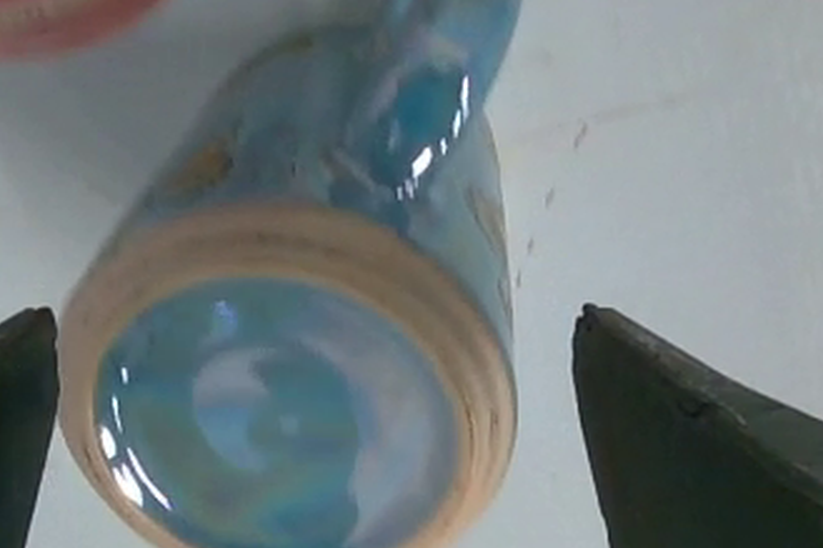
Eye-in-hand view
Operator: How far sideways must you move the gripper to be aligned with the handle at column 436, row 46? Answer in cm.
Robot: Right 2.0 cm
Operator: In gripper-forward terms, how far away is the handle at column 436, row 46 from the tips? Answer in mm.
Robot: 41 mm
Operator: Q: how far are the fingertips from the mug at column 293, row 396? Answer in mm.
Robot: 20 mm
